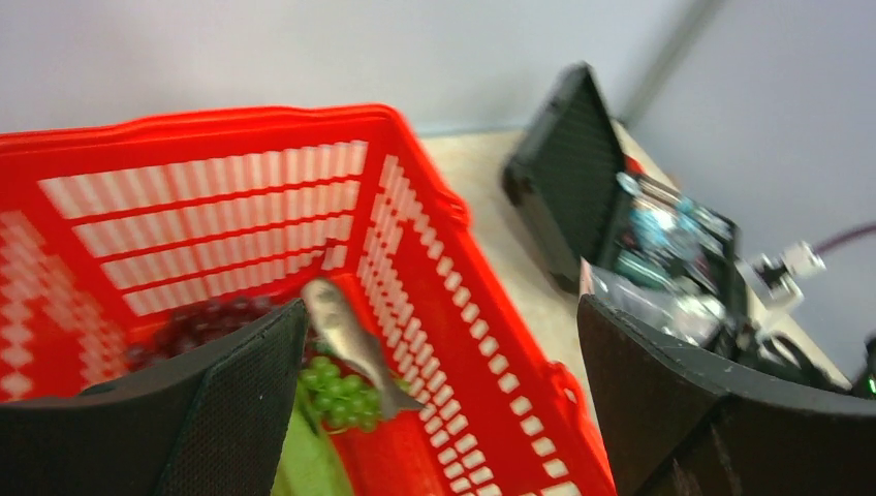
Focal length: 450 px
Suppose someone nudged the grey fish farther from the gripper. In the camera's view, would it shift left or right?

left

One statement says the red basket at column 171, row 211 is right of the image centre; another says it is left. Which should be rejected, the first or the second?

the first

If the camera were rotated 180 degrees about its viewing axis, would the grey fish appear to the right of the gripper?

yes

